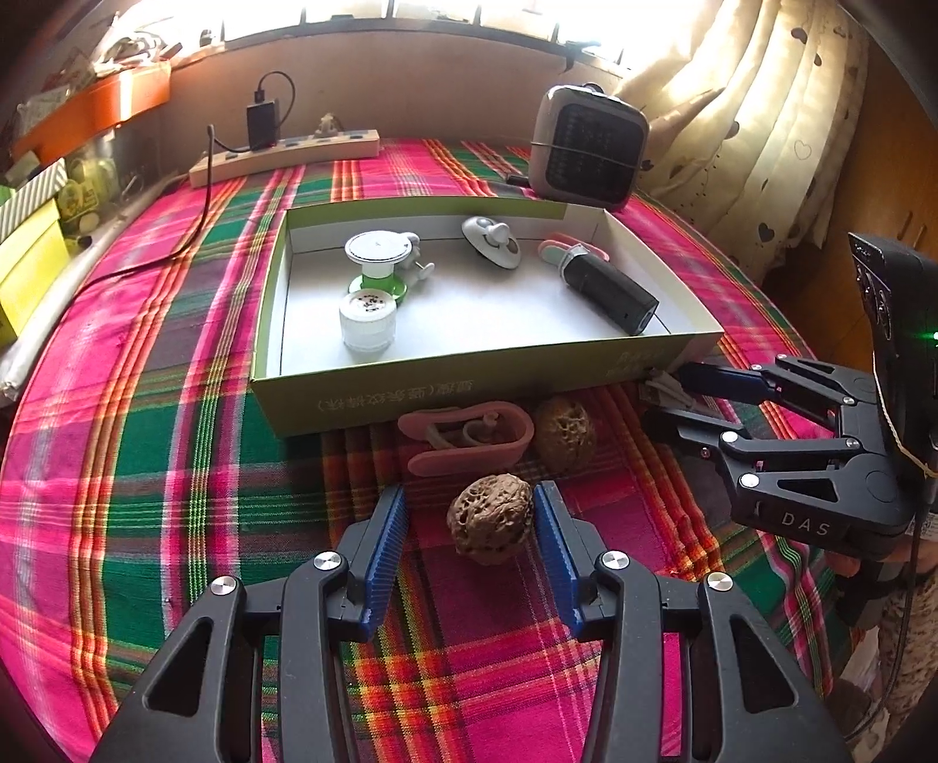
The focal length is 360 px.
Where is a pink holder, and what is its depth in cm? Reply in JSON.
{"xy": [461, 449], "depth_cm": 12.5}
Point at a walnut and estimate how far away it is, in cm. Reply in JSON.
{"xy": [490, 517], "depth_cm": 10.0}
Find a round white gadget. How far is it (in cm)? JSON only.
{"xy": [369, 311], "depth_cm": 15.5}
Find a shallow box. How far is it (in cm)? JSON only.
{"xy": [480, 329], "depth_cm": 18.6}
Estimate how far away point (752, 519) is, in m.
0.095
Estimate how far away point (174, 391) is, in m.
0.136
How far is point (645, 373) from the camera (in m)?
0.178
